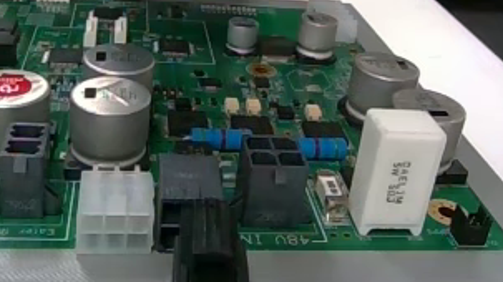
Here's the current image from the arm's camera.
Between the claim that the black header seen at x=190, y=181 is further left than the white header seen at x=112, y=209 and the claim that the white header seen at x=112, y=209 is further left than the black header seen at x=190, y=181, which is correct, the second claim or the first claim?
(A) the second claim
(B) the first claim
Answer:
A
If I put my fingers on the right side of the black header seen at x=190, y=181, from the camera's view, are they between the black header seen at x=190, y=181 and the white header seen at x=112, y=209?
(A) yes
(B) no
Answer:
B
